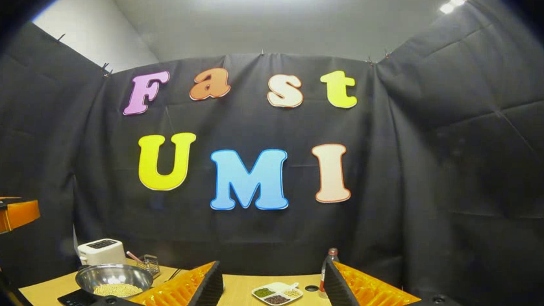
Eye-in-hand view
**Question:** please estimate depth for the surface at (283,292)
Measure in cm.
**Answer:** 59.8 centimetres.

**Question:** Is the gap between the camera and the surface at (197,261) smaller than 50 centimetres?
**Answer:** no

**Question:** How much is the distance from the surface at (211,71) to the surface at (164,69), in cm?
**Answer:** Approximately 35.0 centimetres.

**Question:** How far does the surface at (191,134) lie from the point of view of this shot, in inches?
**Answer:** Somewhere near 39.1 inches.

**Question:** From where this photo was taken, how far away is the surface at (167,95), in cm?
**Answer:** Looks like 106.8 centimetres.

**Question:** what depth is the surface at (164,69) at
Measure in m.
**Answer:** Somewhere near 1.135 metres.

